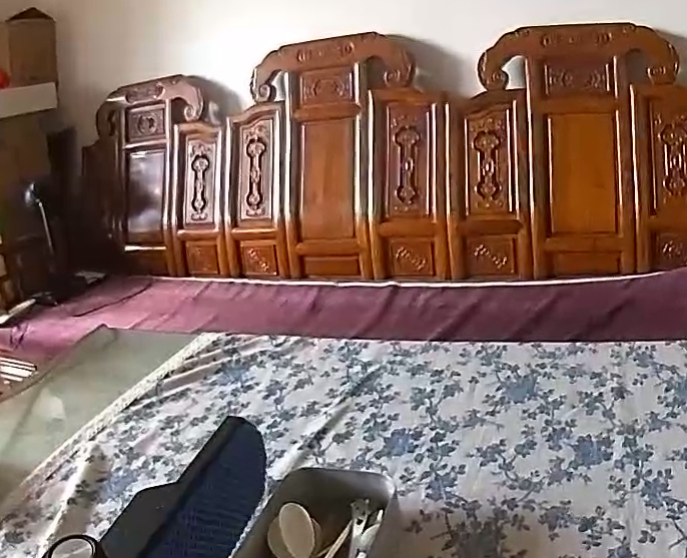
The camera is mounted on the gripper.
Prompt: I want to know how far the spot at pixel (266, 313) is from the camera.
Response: It's about 1.554m away.

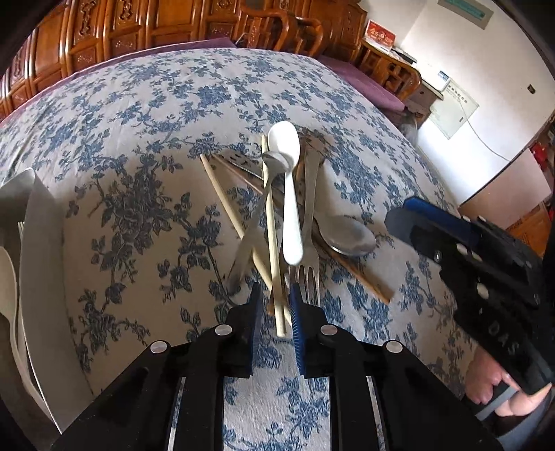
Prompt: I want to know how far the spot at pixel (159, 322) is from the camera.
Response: It's about 0.114m away.

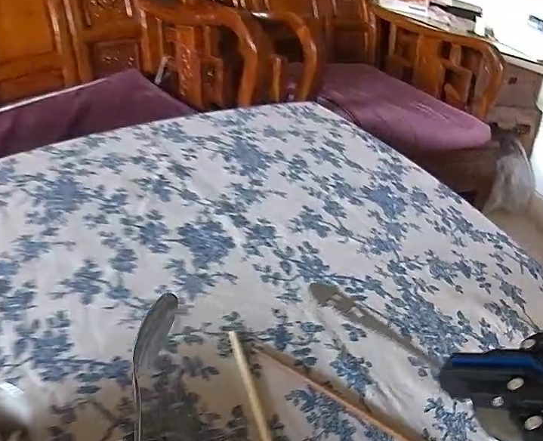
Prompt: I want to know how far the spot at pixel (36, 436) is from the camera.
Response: It's about 0.233m away.

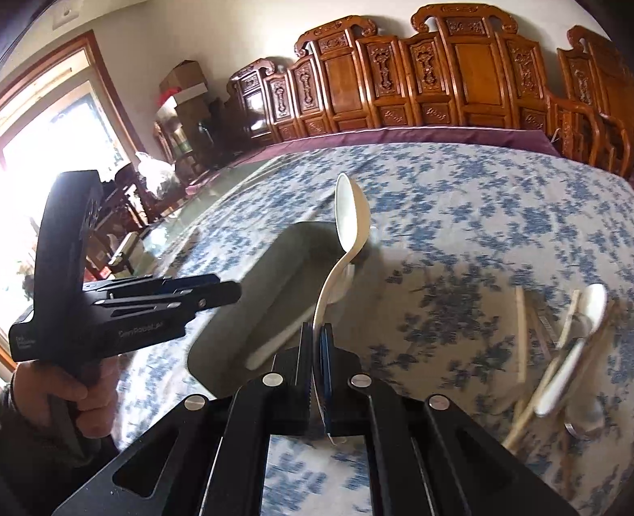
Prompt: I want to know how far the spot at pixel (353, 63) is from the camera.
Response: It's about 0.998m away.

